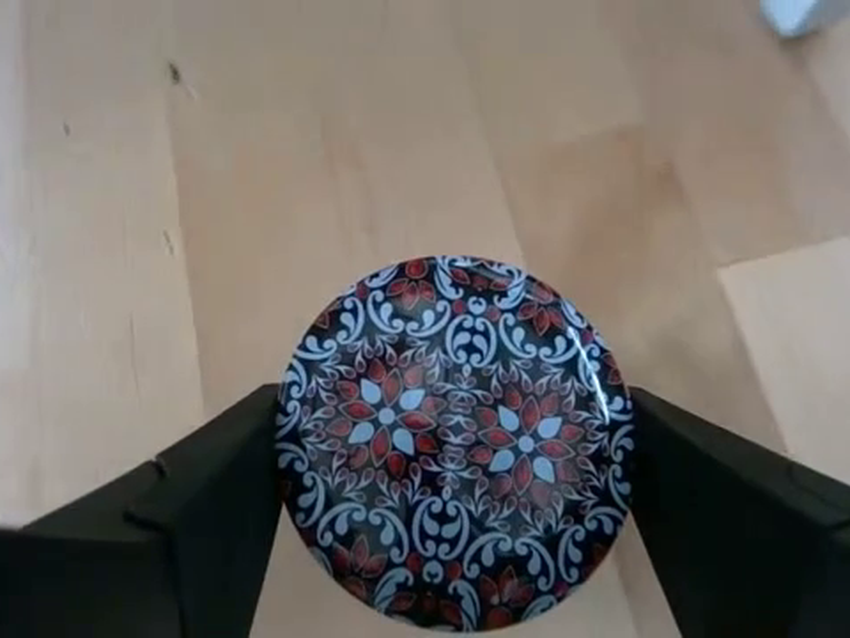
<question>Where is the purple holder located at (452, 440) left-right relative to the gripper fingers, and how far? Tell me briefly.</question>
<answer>0.1 inches to the left, approximately.</answer>
